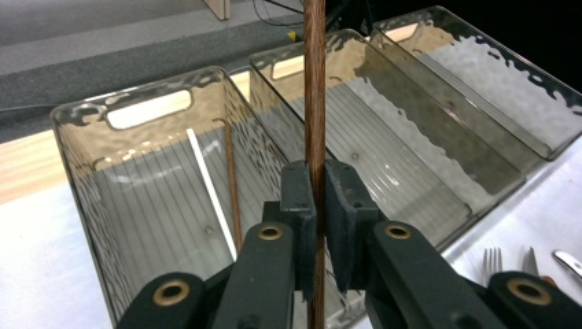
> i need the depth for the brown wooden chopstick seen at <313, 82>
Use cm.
9.6
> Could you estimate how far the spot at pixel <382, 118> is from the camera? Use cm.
39.7
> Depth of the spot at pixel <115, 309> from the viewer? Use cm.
17.6
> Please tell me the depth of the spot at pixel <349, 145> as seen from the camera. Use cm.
36.5
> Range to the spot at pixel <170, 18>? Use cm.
158.8
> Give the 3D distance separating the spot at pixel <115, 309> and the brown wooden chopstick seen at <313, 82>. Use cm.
17.7
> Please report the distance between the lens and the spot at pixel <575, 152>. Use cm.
41.6
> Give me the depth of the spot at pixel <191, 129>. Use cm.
34.3
